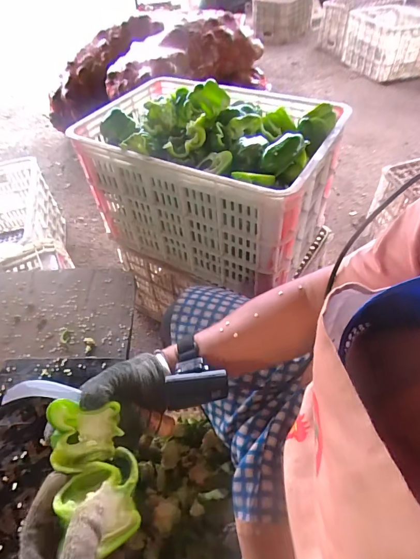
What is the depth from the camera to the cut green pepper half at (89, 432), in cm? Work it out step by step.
Opposite edges: (51, 436), (122, 436)
Physical size parallel to the image plane ≈ 7.4 cm
Size in pixels = 122 − 51 = 71 px
Focal length ≈ 340 px
Distance = focal length × physical size / size in pixels = 340 × 7.4 / 71 = 35.4 cm
